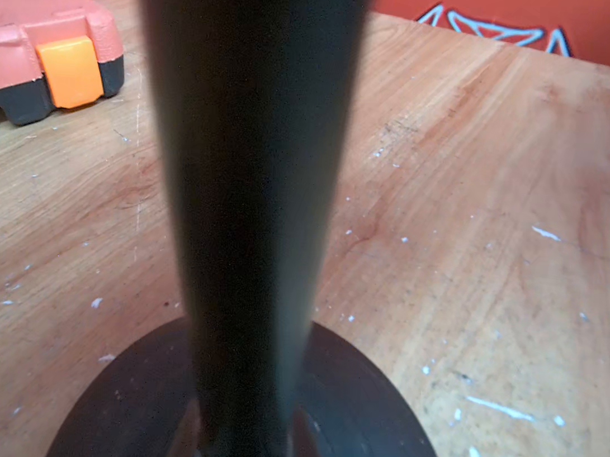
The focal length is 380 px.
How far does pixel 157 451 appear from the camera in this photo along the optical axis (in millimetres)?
104

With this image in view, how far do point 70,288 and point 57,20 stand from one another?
172 millimetres

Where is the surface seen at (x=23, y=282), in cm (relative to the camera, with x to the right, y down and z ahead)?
(-12.2, 2.2, 14.6)

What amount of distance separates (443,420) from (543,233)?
0.405 ft

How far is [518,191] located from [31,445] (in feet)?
0.860

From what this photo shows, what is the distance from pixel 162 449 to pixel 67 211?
0.425 ft

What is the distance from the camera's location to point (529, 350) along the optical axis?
167 millimetres

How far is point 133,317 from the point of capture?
0.145 meters

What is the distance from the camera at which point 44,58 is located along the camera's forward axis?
208mm

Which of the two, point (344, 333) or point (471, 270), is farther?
point (471, 270)

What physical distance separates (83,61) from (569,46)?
52.6 centimetres

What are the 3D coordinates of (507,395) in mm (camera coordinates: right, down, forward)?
(70, 55, 152)

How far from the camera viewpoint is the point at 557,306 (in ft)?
0.608

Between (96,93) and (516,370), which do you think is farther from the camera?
(96,93)

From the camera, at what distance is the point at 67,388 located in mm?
122

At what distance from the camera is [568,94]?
35.7cm

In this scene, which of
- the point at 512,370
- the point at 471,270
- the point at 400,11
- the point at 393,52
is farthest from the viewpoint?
the point at 400,11

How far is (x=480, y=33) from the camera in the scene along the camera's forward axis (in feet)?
1.699

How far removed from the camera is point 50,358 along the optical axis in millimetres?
128

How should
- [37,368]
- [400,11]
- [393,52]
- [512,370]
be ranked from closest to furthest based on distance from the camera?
[37,368]
[512,370]
[393,52]
[400,11]

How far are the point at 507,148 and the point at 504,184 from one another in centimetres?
4.5

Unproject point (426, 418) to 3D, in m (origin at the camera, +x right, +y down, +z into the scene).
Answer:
(0.039, 0.060, 0.141)

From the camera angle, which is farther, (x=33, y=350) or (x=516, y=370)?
(x=516, y=370)
